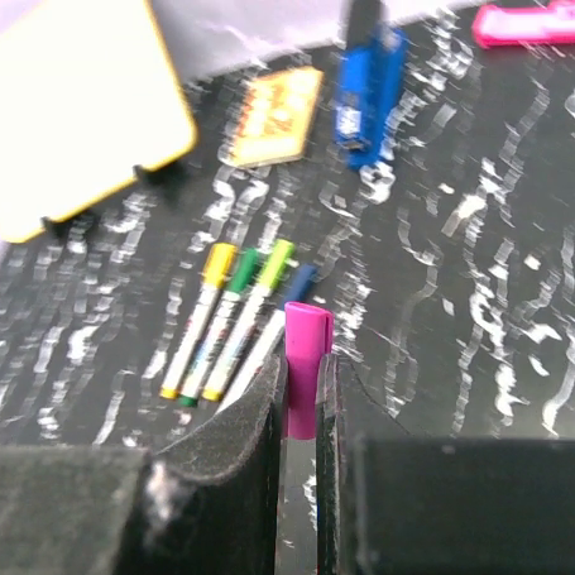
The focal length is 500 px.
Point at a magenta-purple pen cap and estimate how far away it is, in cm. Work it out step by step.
Pixel: (305, 341)
Opposite edges: (308, 305), (308, 439)
Span in the image = 439 - 305 = 134 px
Real span ≈ 4.1 cm
Distance from the camera = focal length × real span / span in the image = 500 × 4.1 / 134 = 15.3 cm
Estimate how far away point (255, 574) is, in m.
0.075
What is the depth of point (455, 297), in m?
0.332
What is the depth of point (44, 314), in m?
0.568
